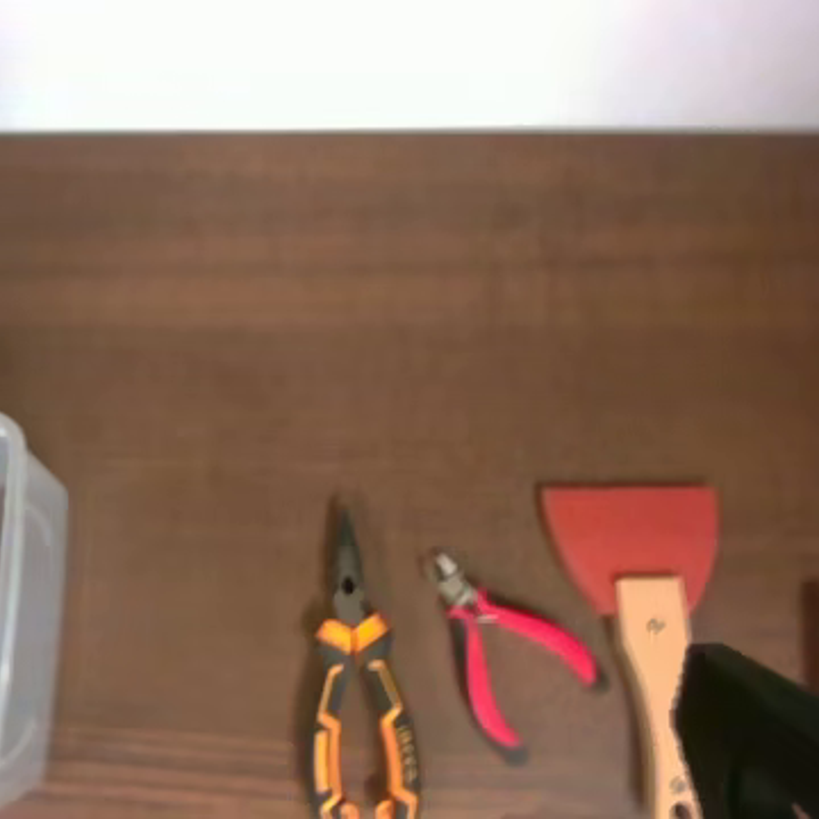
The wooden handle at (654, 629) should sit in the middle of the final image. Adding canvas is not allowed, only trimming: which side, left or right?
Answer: left
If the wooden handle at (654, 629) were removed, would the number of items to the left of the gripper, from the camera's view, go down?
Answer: no
